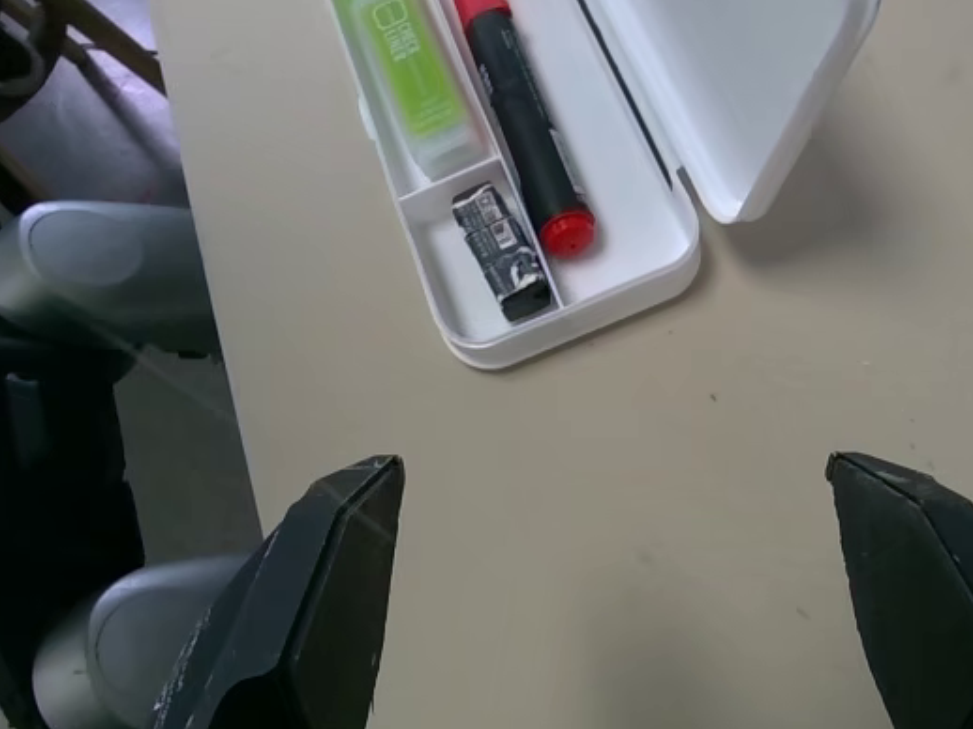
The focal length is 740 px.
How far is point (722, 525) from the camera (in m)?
0.210
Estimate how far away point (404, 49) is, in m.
0.261
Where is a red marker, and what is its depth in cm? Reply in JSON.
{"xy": [564, 222], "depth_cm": 22.8}
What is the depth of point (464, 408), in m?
0.234
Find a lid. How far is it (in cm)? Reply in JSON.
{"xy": [741, 68], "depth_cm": 19.4}
